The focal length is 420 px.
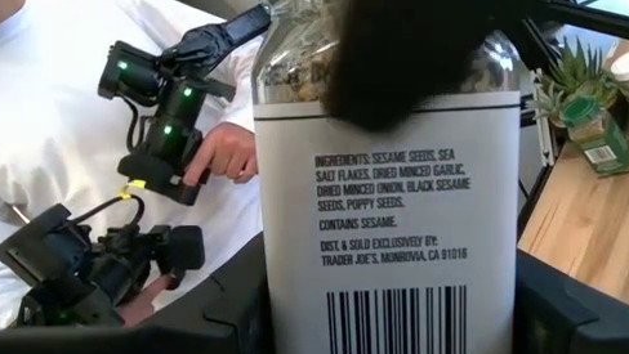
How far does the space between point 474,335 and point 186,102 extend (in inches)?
17.16

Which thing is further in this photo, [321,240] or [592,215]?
[592,215]

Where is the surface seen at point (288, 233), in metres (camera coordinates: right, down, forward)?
(-0.004, 0.009, 0.064)

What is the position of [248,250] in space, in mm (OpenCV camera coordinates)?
(-14, 15, 88)

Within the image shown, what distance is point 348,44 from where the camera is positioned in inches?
2.09

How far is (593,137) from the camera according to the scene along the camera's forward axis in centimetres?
49.4

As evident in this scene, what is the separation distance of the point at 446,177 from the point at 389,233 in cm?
1.2

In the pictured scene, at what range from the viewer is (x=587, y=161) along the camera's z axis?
572 mm

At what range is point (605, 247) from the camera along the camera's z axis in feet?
1.51

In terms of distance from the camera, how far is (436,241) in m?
0.06

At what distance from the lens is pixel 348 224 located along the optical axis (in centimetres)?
6.2

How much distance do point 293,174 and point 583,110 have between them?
1.791 feet

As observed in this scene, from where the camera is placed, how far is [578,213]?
0.52 meters

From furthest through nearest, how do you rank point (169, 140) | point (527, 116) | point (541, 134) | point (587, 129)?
point (527, 116), point (541, 134), point (587, 129), point (169, 140)

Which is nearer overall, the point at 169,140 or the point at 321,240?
the point at 321,240

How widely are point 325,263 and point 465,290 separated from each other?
0.071ft

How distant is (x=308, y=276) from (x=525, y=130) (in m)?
0.78

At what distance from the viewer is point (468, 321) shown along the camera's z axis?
63 millimetres

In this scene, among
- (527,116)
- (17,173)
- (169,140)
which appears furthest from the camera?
(527,116)

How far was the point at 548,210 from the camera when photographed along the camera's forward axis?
566 millimetres

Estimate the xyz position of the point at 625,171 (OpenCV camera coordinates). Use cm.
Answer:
(39.8, -0.6, 50.6)

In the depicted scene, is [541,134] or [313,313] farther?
[541,134]
